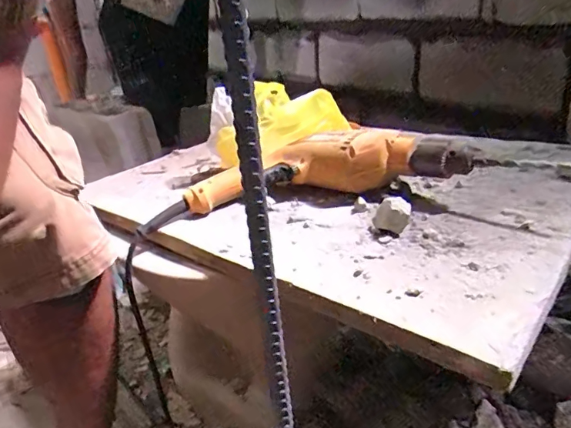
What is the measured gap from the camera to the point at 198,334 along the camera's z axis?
29.22 inches

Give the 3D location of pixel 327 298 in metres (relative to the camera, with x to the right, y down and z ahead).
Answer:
(0.034, 0.069, 0.366)

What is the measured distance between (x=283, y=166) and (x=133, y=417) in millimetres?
485

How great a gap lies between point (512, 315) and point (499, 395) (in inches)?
11.84

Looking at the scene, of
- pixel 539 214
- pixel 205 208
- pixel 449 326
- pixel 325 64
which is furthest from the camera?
pixel 325 64

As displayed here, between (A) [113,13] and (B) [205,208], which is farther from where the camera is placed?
(A) [113,13]

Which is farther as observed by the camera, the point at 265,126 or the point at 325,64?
the point at 325,64

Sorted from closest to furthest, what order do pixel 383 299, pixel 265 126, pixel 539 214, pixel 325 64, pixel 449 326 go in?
pixel 449 326
pixel 383 299
pixel 539 214
pixel 265 126
pixel 325 64

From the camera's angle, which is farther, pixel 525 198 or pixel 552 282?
pixel 525 198

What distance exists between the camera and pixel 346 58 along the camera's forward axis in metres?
1.525

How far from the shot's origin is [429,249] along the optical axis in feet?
1.342

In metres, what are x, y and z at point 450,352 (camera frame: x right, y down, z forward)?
(0.111, 0.093, 0.302)

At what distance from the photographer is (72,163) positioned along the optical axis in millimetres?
424

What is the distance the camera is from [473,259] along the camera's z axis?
39.0 cm

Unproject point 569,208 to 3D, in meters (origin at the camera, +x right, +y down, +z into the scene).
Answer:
(0.293, -0.006, 0.463)

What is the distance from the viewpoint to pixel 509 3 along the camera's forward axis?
1.030m

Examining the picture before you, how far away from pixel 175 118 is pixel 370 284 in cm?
102.1

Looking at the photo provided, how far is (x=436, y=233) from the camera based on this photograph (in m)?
0.430

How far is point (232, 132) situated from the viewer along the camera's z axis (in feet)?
1.938

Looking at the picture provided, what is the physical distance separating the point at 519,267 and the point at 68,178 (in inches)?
15.82

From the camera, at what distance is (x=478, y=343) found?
302 mm

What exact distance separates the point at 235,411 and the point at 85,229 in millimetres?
392

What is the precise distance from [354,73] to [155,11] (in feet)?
2.179
